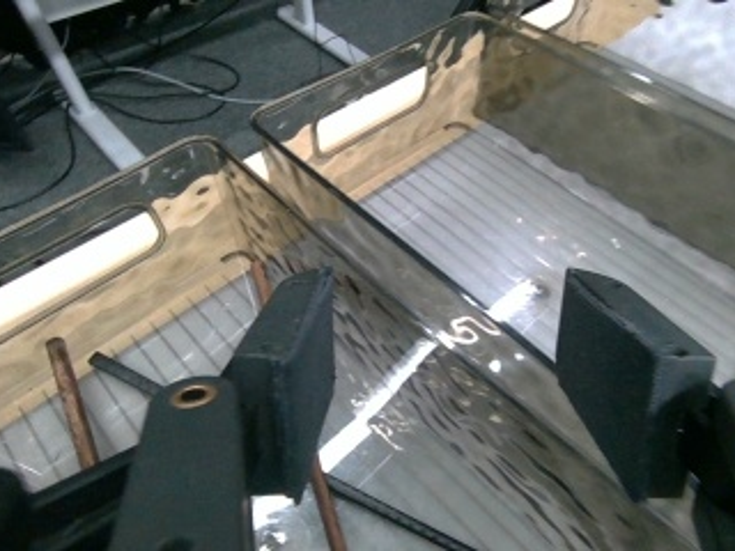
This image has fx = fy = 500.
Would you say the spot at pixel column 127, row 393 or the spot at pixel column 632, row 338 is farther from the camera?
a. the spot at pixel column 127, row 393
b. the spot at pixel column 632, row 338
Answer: a. the spot at pixel column 127, row 393
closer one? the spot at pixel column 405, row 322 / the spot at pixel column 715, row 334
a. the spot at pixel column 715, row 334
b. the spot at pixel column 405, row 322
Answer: b. the spot at pixel column 405, row 322
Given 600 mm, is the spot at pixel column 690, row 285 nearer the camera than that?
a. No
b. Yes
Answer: b. Yes
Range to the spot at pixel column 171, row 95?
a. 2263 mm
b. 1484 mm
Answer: b. 1484 mm
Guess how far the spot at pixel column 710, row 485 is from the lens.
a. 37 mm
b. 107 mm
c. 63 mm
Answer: c. 63 mm
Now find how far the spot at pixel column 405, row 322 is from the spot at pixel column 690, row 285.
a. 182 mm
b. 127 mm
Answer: a. 182 mm
